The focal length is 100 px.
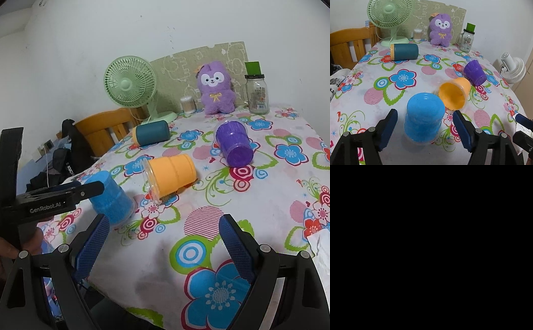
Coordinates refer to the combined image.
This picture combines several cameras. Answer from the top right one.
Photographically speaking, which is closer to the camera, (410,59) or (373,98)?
(373,98)

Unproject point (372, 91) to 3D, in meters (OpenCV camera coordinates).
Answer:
(-0.158, 0.024, 0.223)

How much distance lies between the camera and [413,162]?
4.79 inches

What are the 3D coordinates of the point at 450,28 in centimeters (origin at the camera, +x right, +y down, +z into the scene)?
(12.2, -33.2, 51.7)

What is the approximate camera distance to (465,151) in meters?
0.15

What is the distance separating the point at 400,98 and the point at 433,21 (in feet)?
1.64

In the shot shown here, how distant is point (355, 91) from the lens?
210 millimetres

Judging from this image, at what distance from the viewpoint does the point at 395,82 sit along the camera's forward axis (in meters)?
0.26

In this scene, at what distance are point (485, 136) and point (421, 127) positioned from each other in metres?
0.08

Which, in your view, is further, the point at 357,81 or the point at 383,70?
the point at 383,70

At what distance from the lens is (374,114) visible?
0.18 m

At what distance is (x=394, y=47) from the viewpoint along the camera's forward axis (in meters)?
0.32

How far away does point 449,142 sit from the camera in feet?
0.53

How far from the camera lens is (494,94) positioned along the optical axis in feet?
0.98

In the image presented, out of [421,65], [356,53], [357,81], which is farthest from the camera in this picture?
[356,53]

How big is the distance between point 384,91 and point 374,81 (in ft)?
0.20

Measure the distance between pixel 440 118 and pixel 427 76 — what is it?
199mm
